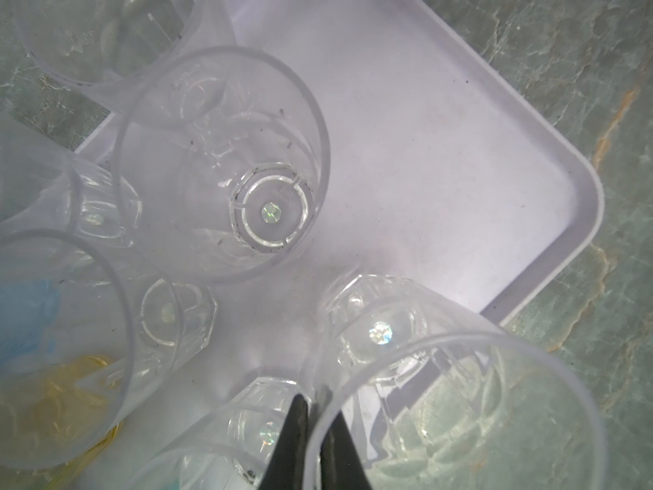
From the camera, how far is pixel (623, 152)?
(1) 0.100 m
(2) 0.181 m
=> (2) 0.181 m
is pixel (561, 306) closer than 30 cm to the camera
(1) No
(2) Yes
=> (2) Yes
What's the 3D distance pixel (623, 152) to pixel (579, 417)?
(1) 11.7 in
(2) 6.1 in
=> (2) 6.1 in
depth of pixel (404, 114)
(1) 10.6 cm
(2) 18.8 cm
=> (2) 18.8 cm
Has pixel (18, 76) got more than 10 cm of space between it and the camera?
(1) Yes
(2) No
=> (1) Yes
